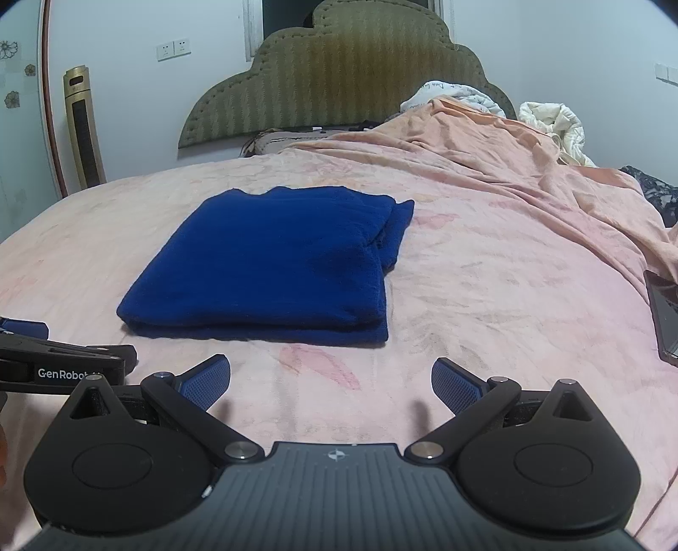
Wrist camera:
Operator: camera to pixel [290, 480] distance pls
Robot: 5.0 cm
Operator: Need to know the nearer one: pixel [323, 143] or pixel [499, 49].
Robot: Pixel [323, 143]
Operator: Range to pixel [587, 294]?
Robot: 23.4 cm
Operator: Is pixel [73, 224] in excess of 20 cm from the lens? Yes or no?
Robot: Yes
